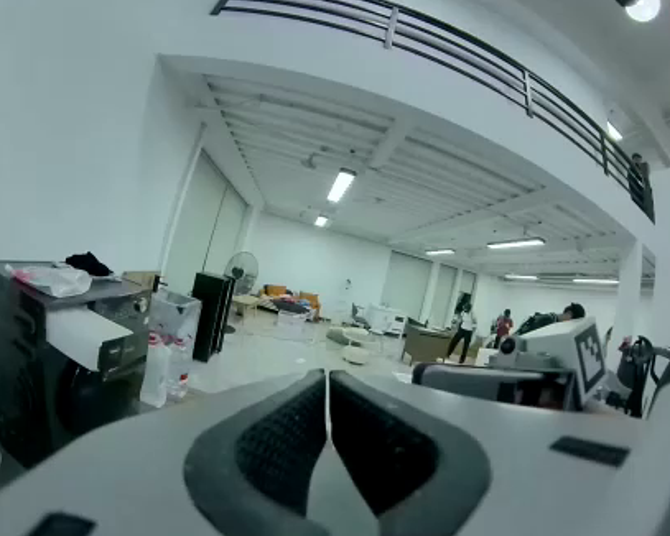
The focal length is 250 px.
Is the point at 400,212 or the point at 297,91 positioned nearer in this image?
the point at 297,91

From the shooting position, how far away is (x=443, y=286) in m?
6.317

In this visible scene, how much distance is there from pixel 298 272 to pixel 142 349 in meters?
5.575

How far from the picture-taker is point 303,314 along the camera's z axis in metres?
5.708

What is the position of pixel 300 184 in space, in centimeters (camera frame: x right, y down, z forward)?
(-63.2, -152.4, 434.6)

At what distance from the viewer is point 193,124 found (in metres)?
2.099

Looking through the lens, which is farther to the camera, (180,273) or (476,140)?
(180,273)

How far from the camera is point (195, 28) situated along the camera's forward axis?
3.976 feet

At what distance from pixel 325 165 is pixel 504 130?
2310 mm

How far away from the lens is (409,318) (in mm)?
6387

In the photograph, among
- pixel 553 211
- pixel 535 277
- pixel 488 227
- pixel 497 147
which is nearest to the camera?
pixel 497 147

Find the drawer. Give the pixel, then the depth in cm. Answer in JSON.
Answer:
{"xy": [101, 341], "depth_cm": 49.0}

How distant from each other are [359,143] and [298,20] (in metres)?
1.422

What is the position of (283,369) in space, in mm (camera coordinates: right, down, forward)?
(-697, 1416, 3309)

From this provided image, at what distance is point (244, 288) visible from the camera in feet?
14.982

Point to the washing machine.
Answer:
(61, 355)

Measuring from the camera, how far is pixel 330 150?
2.888 m

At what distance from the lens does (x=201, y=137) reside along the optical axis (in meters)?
2.305

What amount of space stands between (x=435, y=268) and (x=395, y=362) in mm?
2851
